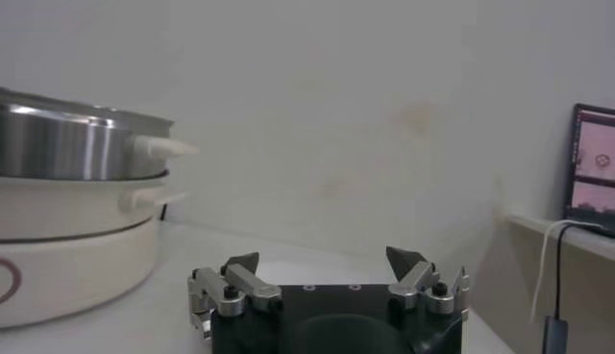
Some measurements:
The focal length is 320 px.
further back: the steamer @ column 66, row 144 or the laptop @ column 597, row 159	The laptop
the point at column 192, row 77 distance to camera	27 in
more remote of the point at column 123, row 270 and the point at column 420, row 31	The point at column 420, row 31
distance camera to the point at column 534, row 335	29 in
the point at column 330, row 58 camera distance	27 in
the point at column 553, row 100 depth value	27 in
the point at column 41, row 115 distance from viewpoint	11 in
